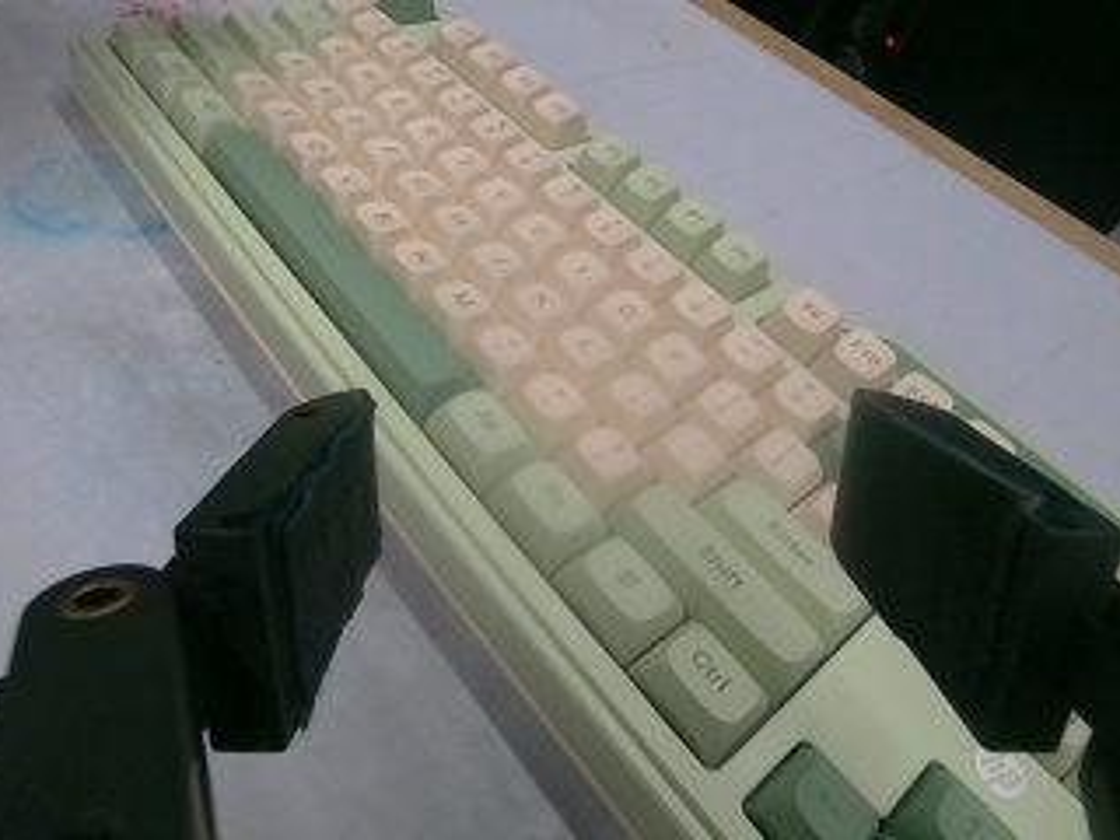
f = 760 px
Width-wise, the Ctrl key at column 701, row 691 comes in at 22 mm.
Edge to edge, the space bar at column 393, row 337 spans 18 mm.
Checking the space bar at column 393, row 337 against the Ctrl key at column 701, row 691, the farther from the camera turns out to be the space bar.
